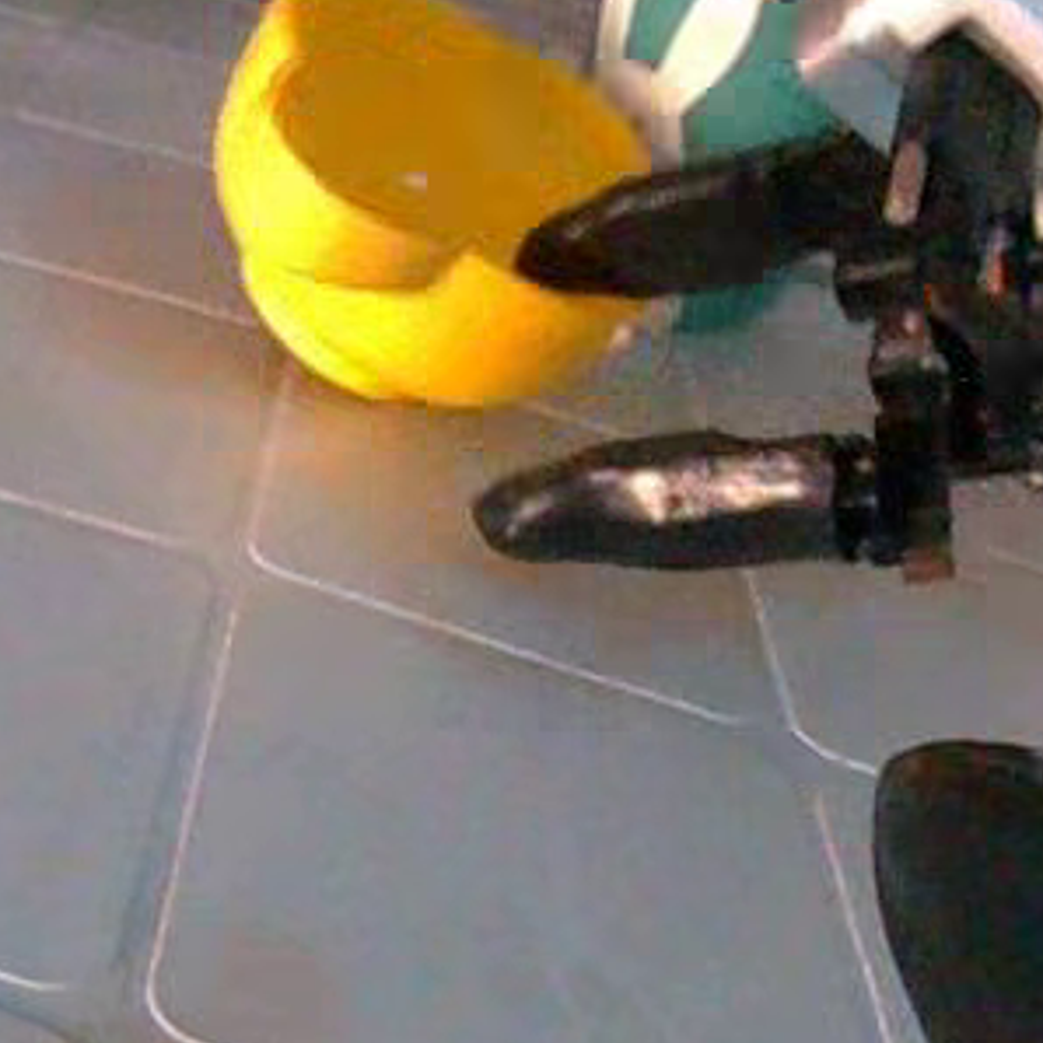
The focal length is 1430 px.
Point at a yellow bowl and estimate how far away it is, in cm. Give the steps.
Location: (407, 187)
Edge pixels: (225, 98), (631, 327)
Span in pixels = sqrt((631 - 225)^2 + (327 - 98)^2) = 466 px
True span: about 9.6 cm
Distance from the camera = focal length * true span / span in pixels = 1430 * 9.6 / 466 = 29.5 cm
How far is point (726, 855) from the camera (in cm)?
22.7
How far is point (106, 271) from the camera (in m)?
0.352
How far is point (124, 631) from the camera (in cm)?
24.1
